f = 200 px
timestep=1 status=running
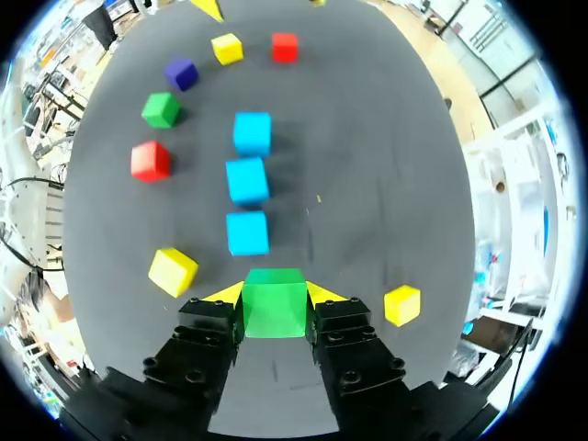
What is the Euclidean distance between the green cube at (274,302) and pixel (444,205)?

26.1 cm

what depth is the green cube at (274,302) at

8.3 cm

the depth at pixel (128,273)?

16.4 cm

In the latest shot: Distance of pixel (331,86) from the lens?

20.0 cm

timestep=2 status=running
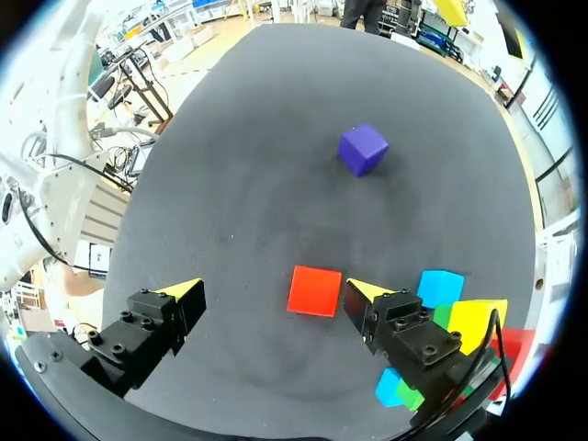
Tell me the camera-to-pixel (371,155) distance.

13.5 cm

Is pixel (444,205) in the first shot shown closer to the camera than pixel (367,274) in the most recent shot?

Nope

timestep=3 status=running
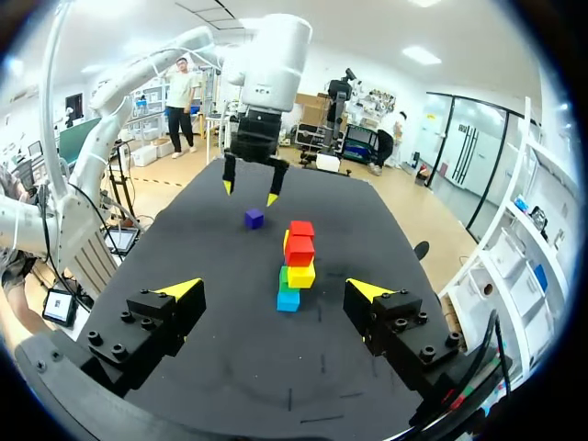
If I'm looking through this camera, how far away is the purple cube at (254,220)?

42.4 cm

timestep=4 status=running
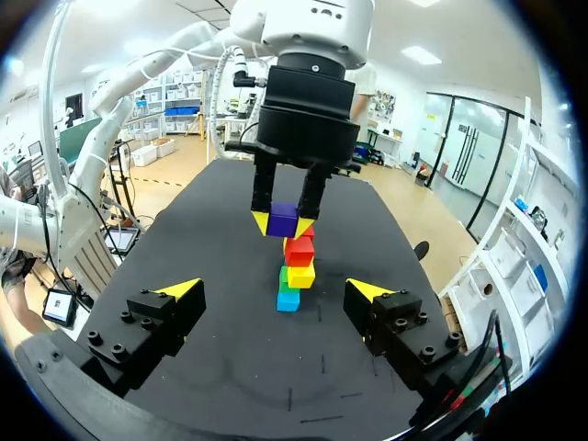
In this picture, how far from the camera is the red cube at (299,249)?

23.5 cm

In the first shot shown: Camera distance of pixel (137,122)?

17.9 cm

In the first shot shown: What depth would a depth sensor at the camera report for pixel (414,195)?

19.5 cm

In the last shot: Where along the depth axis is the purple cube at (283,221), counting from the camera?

21.8 cm

